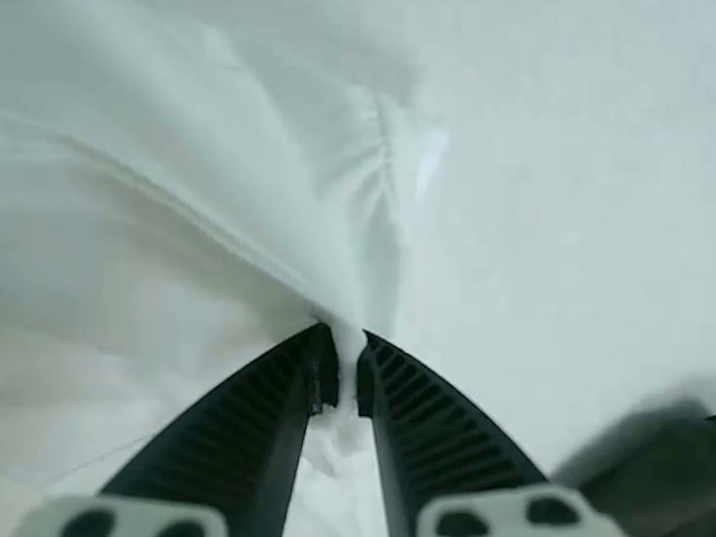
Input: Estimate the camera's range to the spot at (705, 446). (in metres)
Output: Roughly 0.205m.
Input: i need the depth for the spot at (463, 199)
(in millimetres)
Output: 193mm, roughly.
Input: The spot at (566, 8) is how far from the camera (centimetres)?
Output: The spot at (566, 8) sits about 18.1cm away.
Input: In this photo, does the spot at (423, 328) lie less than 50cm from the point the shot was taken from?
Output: Yep
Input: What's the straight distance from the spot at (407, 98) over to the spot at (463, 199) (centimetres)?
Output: Roughly 3.9cm in a straight line.
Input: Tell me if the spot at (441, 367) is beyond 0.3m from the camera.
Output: Nope
